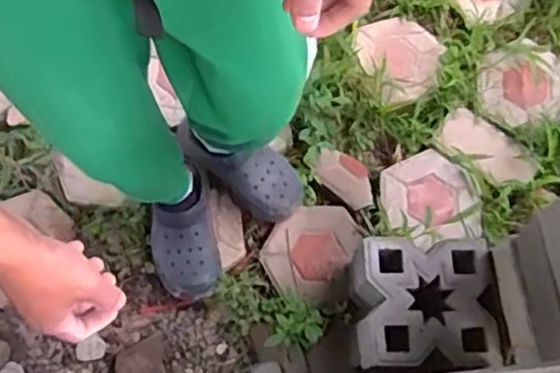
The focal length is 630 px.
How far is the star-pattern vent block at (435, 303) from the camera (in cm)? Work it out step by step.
Edges: (354, 326), (498, 326)
Real size ~ 23.2 cm
Apparent size = 498 - 354 = 144 px
Depth = focal length * real size / apparent size = 630 * 23.2 / 144 = 101.5 cm
